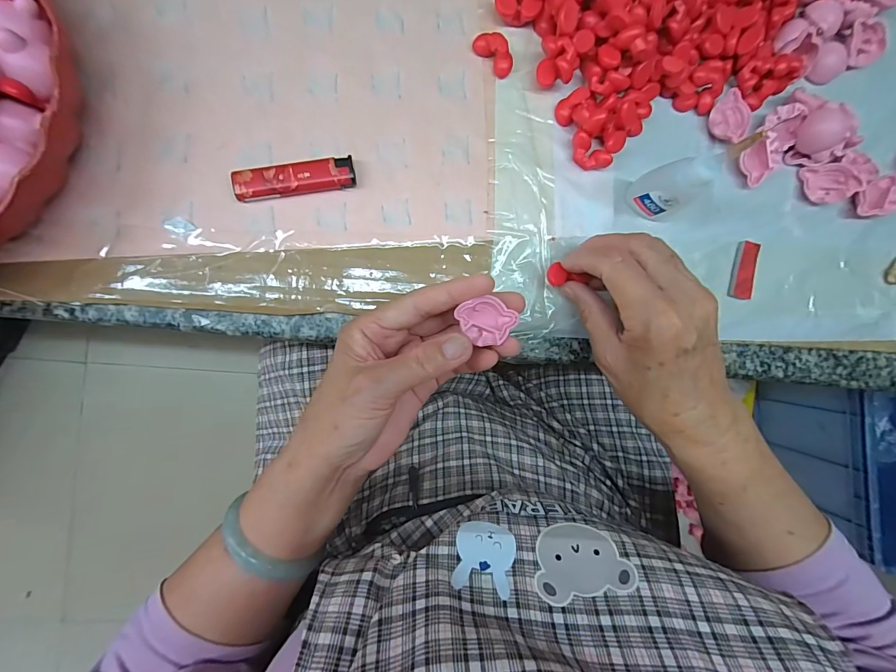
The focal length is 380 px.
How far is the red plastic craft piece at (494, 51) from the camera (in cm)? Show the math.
Opposite edges: (477, 35), (511, 72)
True span ≈ 3.4 cm
Apparent span = √((511 − 477)² + (72 − 35)²) = 50 px
Depth = focal length × true span ÷ apparent span = 380 × 3.4 ÷ 50 = 25.8 cm
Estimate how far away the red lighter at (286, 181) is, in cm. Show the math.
Opposite edges: (232, 188), (355, 172)
True span ≈ 8.0 cm
Apparent span = √((355 − 232)² + (188 − 172)²) = 124 px
Depth = focal length × true span ÷ apparent span = 380 × 8.0 ÷ 124 = 24.5 cm
